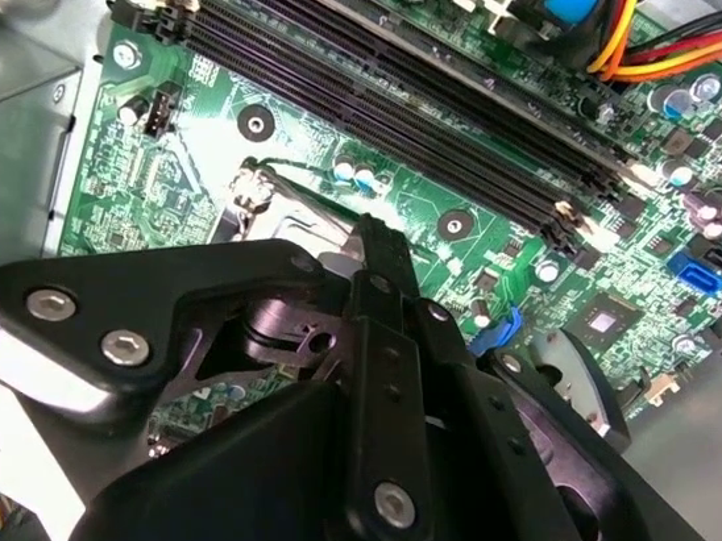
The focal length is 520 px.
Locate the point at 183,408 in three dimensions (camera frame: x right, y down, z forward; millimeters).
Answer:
(-82, 64, 234)

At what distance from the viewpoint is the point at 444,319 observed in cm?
12.6

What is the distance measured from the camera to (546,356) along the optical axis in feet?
0.567

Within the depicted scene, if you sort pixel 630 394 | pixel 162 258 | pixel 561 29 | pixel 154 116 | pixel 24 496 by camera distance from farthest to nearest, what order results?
pixel 630 394, pixel 154 116, pixel 561 29, pixel 162 258, pixel 24 496

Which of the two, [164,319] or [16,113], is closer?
[164,319]

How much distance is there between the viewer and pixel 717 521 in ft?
0.688

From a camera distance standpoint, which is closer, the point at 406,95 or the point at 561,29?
the point at 561,29

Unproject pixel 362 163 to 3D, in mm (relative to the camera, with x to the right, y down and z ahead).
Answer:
(1, -35, 173)

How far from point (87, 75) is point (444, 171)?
122 millimetres

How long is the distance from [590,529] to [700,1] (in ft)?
0.490

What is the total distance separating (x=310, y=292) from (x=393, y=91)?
79 mm

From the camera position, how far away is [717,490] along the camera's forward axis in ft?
0.701

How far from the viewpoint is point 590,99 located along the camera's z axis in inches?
5.73

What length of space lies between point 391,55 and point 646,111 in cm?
8.0

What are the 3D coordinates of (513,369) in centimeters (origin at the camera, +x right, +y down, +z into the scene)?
(3.5, 2.3, 12.0)

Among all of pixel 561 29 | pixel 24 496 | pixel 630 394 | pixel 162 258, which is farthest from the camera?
pixel 630 394

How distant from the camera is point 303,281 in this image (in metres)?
0.108

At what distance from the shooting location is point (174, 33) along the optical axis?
14.3 centimetres

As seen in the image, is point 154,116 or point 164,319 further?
point 154,116

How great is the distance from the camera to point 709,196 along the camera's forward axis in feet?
0.563

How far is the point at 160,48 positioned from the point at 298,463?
13.7cm

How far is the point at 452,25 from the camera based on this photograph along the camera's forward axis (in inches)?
5.92

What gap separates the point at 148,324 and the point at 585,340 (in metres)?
0.179
